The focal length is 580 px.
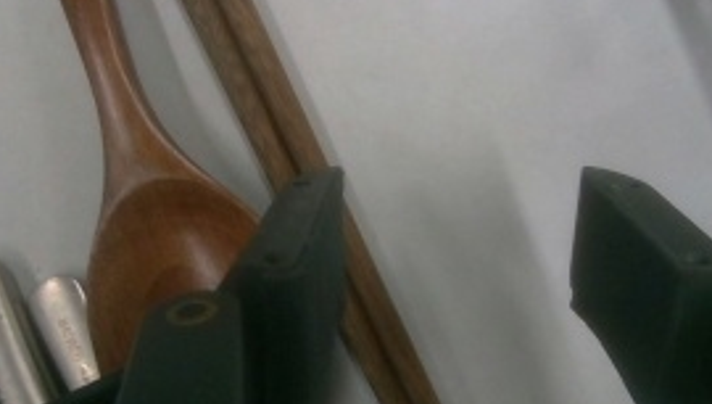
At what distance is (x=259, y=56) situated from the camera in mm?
126

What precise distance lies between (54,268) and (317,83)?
69 mm

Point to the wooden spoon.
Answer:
(162, 231)

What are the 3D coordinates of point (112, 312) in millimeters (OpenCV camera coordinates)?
(-47, 22, 118)

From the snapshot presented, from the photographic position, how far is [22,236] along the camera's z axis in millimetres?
129

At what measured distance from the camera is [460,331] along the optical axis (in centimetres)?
12.7

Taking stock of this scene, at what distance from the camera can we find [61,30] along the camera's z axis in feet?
0.425

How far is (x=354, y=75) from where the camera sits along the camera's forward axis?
128 mm

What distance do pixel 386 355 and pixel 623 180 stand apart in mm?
64

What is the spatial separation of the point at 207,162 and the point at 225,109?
0.012 meters

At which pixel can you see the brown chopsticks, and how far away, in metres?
(283, 138), 0.127 metres

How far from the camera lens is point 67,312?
125mm

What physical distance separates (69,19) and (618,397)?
143 mm

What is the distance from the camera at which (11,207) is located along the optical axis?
0.423ft

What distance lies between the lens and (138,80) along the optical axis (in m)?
0.123

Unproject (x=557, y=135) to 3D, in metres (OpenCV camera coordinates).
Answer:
(0.046, -0.015, 0.127)
